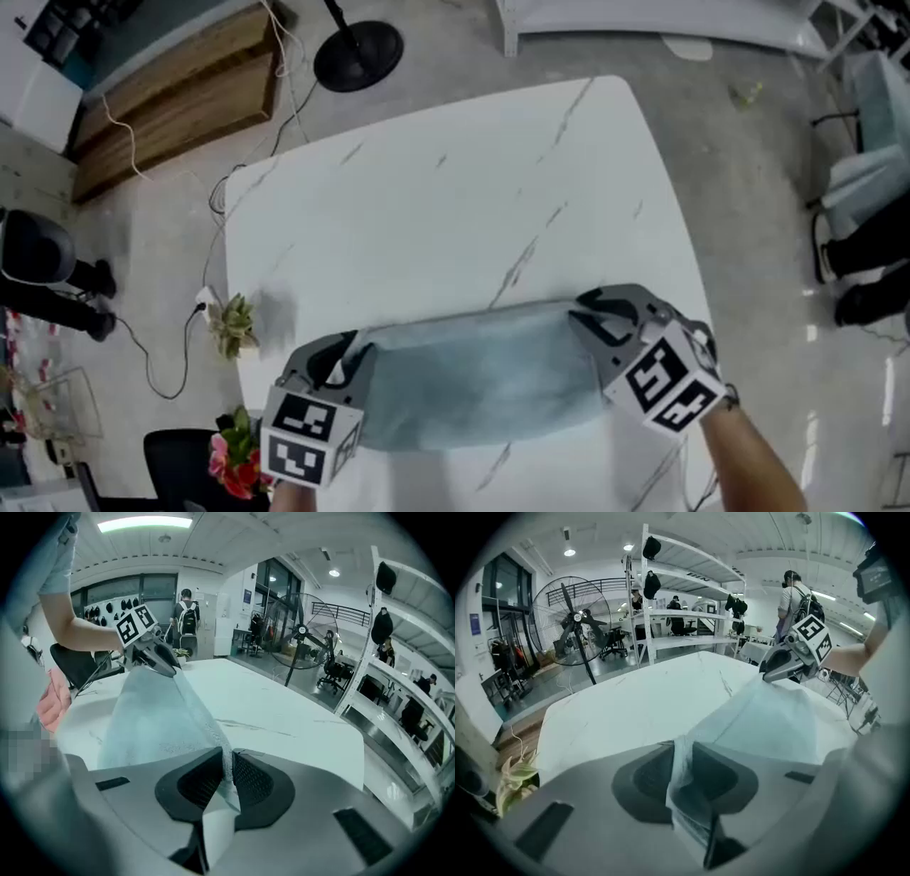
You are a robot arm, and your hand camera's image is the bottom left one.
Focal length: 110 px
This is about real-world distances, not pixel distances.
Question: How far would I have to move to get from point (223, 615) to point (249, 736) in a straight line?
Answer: 124.3 inches.

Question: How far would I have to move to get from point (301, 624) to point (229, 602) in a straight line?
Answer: 101.2 inches.

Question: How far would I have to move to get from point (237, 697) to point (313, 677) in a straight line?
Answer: 109.1 inches.

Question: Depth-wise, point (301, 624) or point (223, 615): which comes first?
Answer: Point (301, 624).

